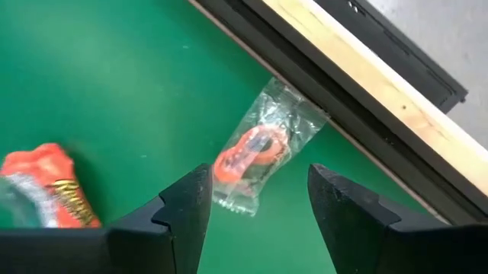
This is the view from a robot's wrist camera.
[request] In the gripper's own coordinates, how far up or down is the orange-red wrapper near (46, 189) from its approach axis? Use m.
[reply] Go 0.025 metres down.
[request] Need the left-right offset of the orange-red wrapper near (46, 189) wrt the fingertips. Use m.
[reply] It comes to 0.126 metres to the left.
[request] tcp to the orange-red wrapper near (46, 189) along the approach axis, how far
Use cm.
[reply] I'd say 2.8 centimetres.
